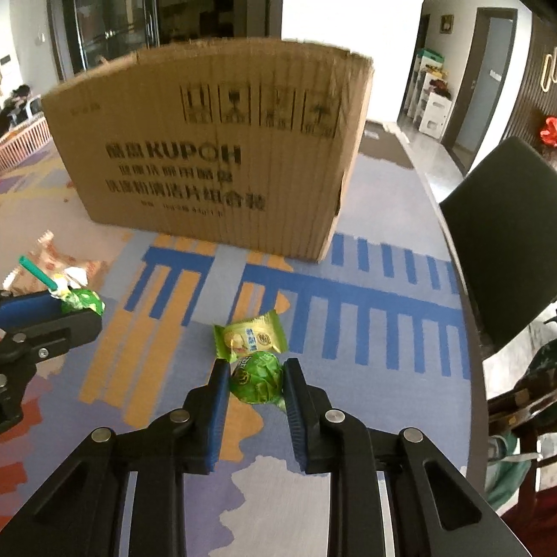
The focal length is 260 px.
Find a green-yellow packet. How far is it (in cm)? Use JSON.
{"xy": [239, 339], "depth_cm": 15.4}
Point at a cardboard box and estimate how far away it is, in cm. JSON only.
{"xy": [229, 142], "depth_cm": 12.7}
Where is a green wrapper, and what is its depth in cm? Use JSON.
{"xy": [256, 381], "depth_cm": 10.3}
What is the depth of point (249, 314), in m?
0.180
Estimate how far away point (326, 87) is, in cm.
8.8
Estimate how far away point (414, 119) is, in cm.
247.4
